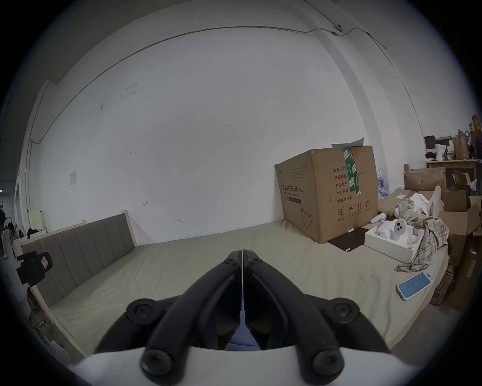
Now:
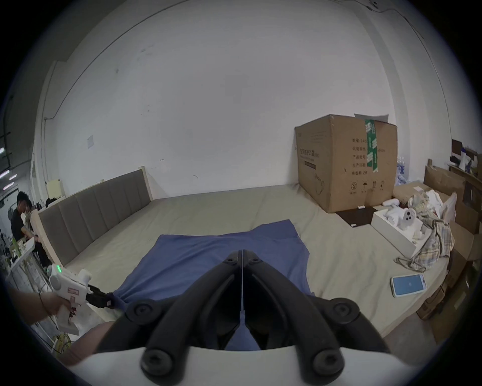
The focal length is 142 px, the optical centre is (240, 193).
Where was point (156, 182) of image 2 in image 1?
[139, 227]
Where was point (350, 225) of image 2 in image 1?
[345, 250]
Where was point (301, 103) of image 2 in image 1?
[279, 140]
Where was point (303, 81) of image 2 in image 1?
[279, 119]
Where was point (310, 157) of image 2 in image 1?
[294, 193]
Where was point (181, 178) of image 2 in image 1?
[165, 223]
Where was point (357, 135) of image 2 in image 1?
[337, 164]
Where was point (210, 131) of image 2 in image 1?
[193, 175]
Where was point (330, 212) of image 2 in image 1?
[322, 242]
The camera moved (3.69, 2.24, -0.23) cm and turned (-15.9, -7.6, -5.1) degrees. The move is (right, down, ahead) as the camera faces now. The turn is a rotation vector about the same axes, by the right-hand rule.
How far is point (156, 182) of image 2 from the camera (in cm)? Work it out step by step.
In image 1: (139, 227)
Lens distortion: too large to triangulate
Depth ~ 132.5 cm
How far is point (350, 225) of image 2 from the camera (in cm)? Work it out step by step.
In image 1: (345, 250)
Lens distortion: too large to triangulate
Depth ~ 51.2 cm
